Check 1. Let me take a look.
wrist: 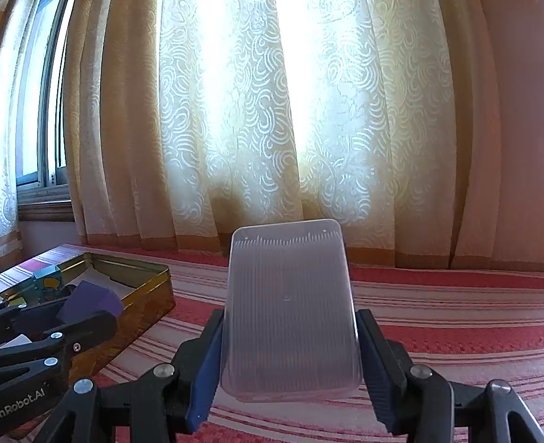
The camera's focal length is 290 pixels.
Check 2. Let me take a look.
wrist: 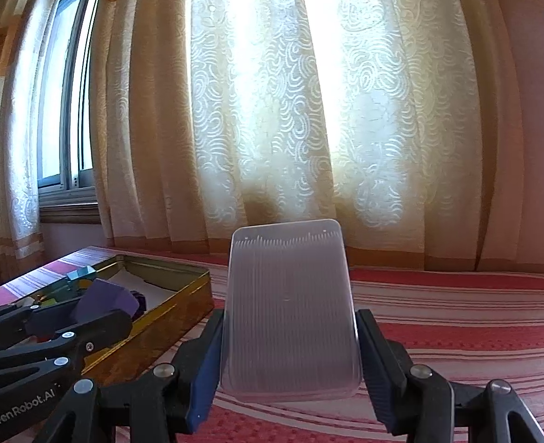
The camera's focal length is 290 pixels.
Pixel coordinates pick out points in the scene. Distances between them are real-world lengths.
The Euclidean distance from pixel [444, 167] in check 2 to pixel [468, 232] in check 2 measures 11.8 cm.
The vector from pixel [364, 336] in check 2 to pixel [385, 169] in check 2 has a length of 38.0 cm.
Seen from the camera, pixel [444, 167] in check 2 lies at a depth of 40.7 cm.
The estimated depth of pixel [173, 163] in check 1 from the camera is 47.7 cm.
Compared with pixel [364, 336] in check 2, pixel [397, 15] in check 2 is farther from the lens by 27.8 cm.
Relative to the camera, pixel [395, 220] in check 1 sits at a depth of 44.2 cm.
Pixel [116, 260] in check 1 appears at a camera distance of 38.6 cm.
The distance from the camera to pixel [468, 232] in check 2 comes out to 40.3 cm.
